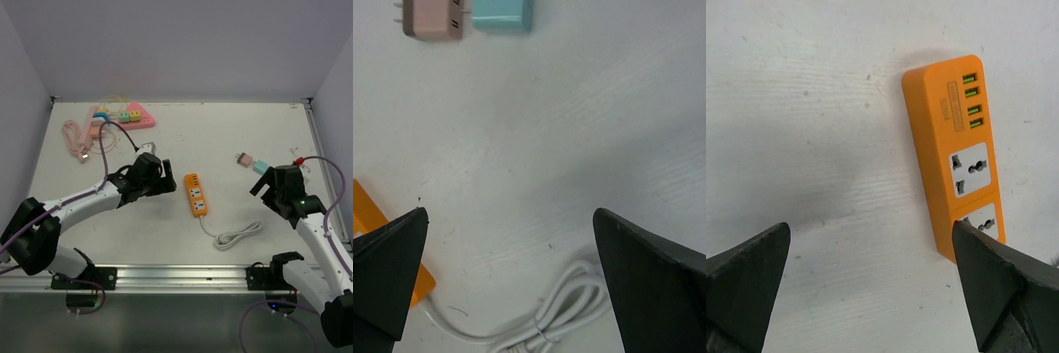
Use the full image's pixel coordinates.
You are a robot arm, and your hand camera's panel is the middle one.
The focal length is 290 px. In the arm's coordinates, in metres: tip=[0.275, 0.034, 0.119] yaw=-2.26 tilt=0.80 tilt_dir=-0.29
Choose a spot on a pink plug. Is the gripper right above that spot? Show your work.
Pink plug: at (429, 18)
Spot straight below the gripper: (559, 183)
Offset right in the picture ≈ -0.102 m
Offset up in the picture ≈ 0.136 m
Picture right, in the arm's axes = (cos(yaw), sin(yaw)) = (cos(-2.26), sin(-2.26)) = (-0.636, -0.772)
Picture up, in the arm's axes = (-sin(yaw), cos(yaw)) = (0.772, -0.636)
Move = offset right * picture right + offset up * picture up = -0.102 * (-0.636, -0.772) + 0.136 * (0.772, -0.636) = (0.170, -0.008) m
Goal = tip + move = (0.275, 0.034) + (0.170, -0.008) = (0.445, 0.026) m
Distance to move = sqrt(0.170^2 + (-0.008)^2) = 0.170 m
Lined up (within 0.02 m)? 0.170 >= 0.02, so no
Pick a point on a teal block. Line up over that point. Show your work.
Teal block: at (502, 13)
Spot straight below the gripper: (559, 183)
Offset right in the picture ≈ -0.038 m
Offset up in the picture ≈ 0.132 m
Picture right, in the arm's axes = (cos(yaw), sin(yaw)) = (cos(-2.26), sin(-2.26)) = (-0.636, -0.772)
Picture up, in the arm's axes = (-sin(yaw), cos(yaw)) = (0.772, -0.636)
Move = offset right * picture right + offset up * picture up = -0.038 * (-0.636, -0.772) + 0.132 * (0.772, -0.636) = (0.126, -0.055) m
Goal = tip + move = (0.275, 0.034) + (0.126, -0.055) = (0.401, -0.021) m
Distance to move = sqrt(0.126^2 + (-0.055)^2) = 0.137 m
Lined up before moving (within 0.02 m)? 0.137 >= 0.02, so no
